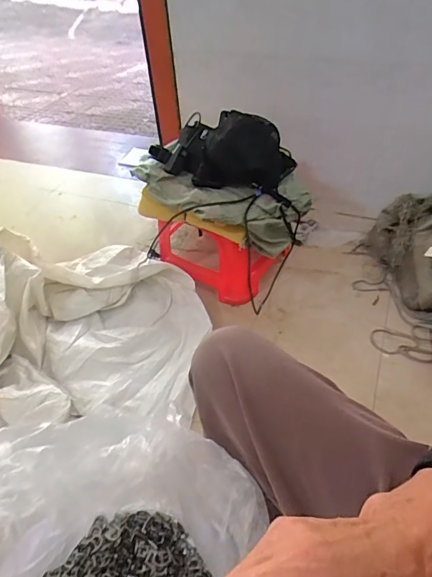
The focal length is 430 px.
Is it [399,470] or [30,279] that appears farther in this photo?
[30,279]

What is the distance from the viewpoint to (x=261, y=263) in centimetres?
115.8

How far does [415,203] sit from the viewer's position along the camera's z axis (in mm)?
1189

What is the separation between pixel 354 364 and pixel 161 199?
594 mm

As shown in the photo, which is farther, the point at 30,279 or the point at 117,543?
the point at 30,279

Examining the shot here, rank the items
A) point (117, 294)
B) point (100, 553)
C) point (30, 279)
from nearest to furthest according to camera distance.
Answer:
1. point (100, 553)
2. point (30, 279)
3. point (117, 294)

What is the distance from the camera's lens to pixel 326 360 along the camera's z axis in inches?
39.81

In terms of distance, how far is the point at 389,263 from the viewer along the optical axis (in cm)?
121.0

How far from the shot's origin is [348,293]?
1.185 metres

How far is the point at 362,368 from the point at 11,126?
1.985 metres

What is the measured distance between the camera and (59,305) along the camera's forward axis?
3.567 feet

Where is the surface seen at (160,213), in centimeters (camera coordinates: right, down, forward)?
(-13.6, -18.1, 103.4)

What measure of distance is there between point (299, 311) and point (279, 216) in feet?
0.921

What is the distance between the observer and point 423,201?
119.1 cm

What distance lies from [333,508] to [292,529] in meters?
0.192

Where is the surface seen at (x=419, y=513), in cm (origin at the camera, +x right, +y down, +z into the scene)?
(12.0, 13.3, 25.2)

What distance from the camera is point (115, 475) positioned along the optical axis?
506 millimetres

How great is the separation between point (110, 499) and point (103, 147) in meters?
1.489

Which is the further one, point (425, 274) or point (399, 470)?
point (425, 274)

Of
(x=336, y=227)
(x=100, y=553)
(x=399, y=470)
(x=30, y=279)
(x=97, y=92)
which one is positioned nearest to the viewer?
(x=399, y=470)

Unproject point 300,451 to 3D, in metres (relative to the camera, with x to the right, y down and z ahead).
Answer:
(0.082, 0.158, 0.414)

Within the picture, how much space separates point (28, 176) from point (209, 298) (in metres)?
0.879

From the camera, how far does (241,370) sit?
433 mm
